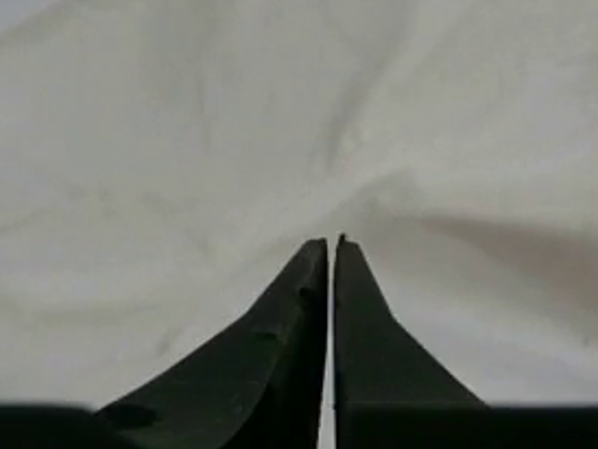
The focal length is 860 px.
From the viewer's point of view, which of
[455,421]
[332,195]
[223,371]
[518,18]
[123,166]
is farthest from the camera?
[123,166]

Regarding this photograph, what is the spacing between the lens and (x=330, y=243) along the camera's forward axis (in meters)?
0.286

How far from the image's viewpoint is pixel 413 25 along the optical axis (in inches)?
9.88

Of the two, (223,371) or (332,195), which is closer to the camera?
(223,371)

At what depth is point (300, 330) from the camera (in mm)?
105

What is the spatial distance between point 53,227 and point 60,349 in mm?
53

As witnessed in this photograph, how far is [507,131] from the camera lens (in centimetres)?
24.8

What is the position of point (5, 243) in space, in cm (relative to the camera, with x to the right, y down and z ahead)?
(-11.7, 0.7, 35.5)

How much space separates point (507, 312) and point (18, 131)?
0.195m

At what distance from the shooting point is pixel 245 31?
0.277 metres

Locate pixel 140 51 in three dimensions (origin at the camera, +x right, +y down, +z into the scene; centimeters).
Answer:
(-5.4, -6.0, 29.7)

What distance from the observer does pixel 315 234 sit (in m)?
0.289

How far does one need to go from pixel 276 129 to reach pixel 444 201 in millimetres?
61

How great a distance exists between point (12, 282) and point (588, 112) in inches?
9.47

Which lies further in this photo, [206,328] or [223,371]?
[206,328]

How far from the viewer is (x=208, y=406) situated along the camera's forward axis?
8.1 centimetres

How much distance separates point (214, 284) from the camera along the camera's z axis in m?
0.314

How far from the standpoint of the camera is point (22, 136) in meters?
0.334

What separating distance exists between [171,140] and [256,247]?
0.157ft

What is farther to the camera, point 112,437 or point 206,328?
point 206,328

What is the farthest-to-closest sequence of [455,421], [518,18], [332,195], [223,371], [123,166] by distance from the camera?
[123,166], [332,195], [518,18], [223,371], [455,421]

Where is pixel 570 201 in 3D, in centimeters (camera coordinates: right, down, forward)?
(8.0, -0.7, 24.6)

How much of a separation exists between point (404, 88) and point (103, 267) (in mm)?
143
